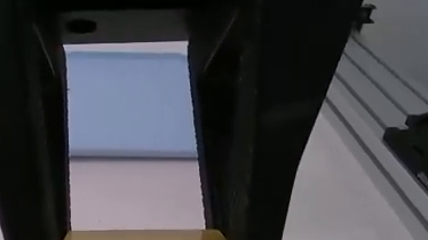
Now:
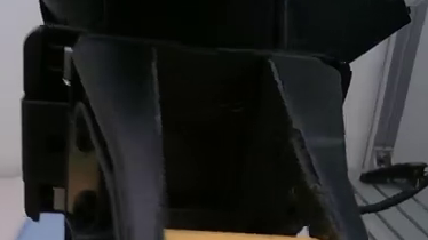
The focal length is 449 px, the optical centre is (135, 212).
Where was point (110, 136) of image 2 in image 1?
moved
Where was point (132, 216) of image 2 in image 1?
moved
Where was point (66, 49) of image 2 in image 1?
moved
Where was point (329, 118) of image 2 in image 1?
moved
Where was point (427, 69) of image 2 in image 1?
out of view
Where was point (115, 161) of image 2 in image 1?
moved
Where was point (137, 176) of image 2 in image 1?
moved
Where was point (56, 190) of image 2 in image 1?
moved
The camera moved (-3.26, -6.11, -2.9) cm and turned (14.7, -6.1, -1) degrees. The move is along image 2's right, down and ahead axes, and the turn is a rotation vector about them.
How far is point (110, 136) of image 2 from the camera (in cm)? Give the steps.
Same point in image 1: it moved, so can't triangulate
Depth by eye ≈ 8.9 cm
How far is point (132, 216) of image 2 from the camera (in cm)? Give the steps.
Same point in image 1: it moved, so can't triangulate
Depth by eye ≈ 7.5 cm
